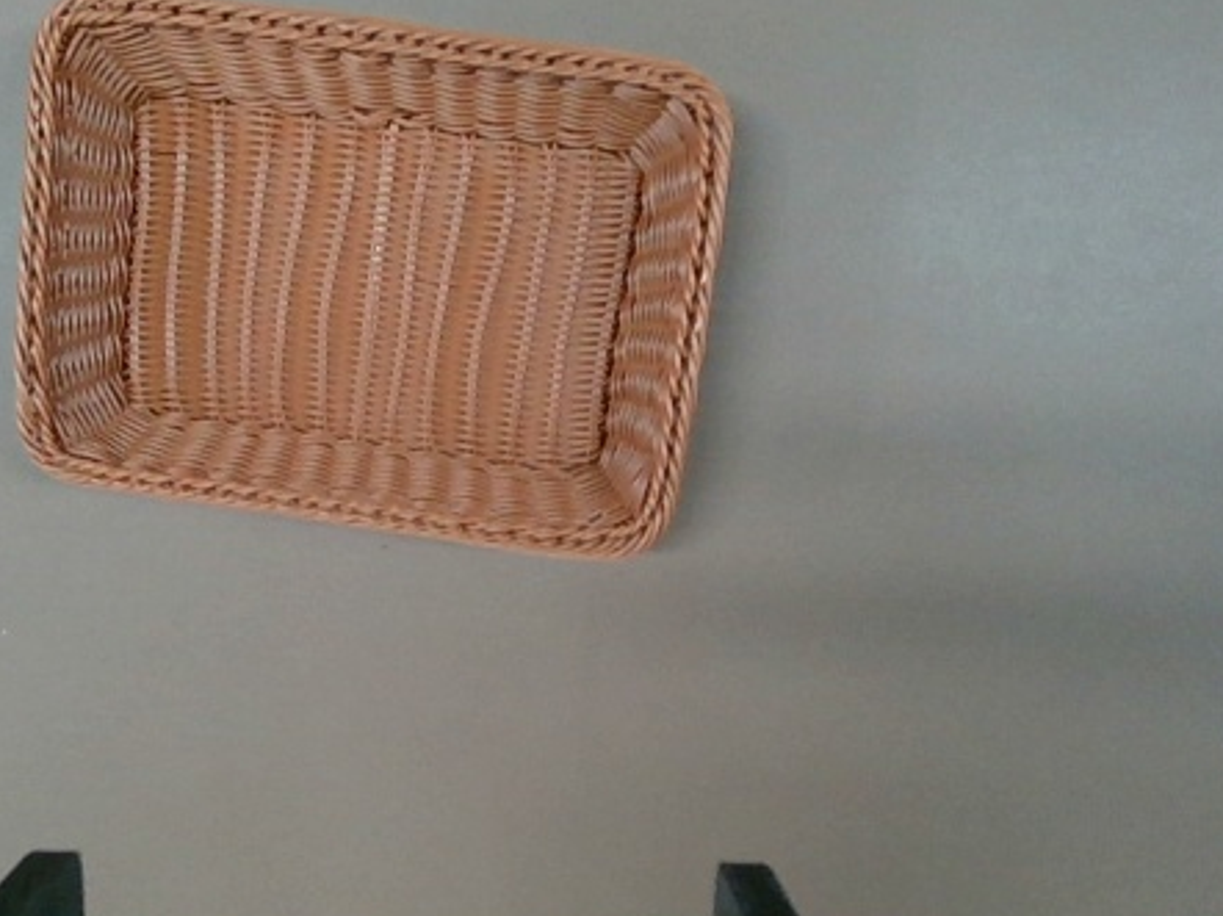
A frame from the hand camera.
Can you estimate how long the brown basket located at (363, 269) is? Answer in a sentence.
It's 34.5 cm long.
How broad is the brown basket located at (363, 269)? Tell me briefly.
Looks like 24.6 cm.
